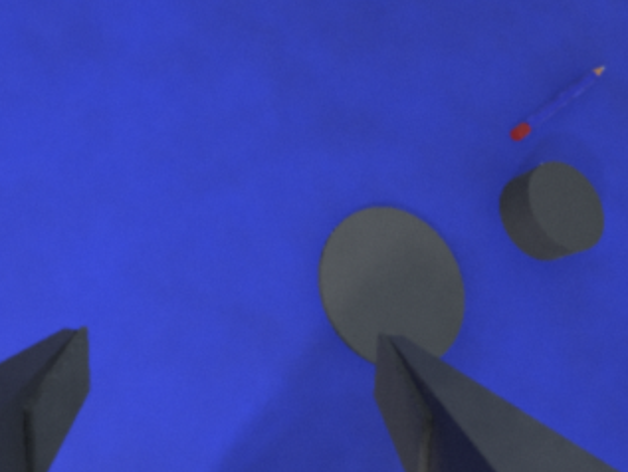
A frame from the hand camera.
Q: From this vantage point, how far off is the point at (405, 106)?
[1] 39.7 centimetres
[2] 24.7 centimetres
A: 1
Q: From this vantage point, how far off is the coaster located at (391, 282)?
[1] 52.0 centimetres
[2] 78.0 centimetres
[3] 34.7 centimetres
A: 3
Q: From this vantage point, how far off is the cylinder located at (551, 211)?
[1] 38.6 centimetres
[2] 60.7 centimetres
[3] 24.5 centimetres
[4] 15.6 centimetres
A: 1
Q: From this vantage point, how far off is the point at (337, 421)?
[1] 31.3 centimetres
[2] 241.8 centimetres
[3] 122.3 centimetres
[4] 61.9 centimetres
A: 1
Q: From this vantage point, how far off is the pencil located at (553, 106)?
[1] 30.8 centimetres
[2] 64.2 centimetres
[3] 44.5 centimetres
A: 3
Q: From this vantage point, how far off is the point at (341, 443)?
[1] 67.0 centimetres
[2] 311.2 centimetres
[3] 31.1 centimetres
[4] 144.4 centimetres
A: 3
